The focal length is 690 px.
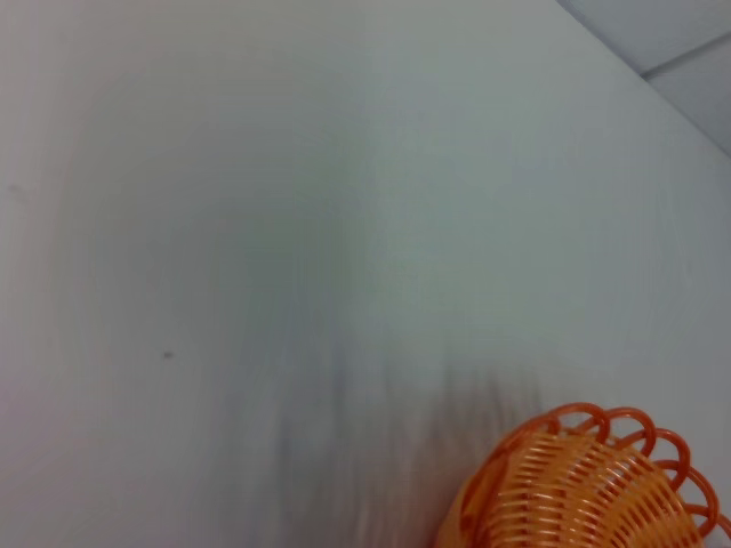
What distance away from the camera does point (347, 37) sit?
25.6cm

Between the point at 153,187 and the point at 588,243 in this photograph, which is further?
the point at 588,243

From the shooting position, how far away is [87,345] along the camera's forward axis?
6.15 inches

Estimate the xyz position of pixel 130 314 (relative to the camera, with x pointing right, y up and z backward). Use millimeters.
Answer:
(-54, -9, -165)

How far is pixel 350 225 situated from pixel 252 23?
0.234 ft

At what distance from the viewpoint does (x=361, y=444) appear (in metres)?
0.204

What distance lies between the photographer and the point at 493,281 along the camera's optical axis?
0.916 feet

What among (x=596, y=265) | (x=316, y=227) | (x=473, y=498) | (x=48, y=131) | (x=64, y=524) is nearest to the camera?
(x=64, y=524)

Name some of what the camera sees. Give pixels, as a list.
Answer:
- basket (583,485)

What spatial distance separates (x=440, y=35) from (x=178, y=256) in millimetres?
179

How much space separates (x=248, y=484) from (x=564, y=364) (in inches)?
6.74

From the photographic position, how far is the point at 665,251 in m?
0.420

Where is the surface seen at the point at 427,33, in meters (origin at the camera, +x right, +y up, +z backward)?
(0.030, 0.104, -0.297)

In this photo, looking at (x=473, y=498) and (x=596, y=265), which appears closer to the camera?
(x=473, y=498)

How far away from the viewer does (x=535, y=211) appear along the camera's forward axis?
32.0 centimetres

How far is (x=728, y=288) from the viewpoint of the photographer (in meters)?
0.485

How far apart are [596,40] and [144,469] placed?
0.392m

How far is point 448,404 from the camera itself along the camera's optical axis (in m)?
0.237
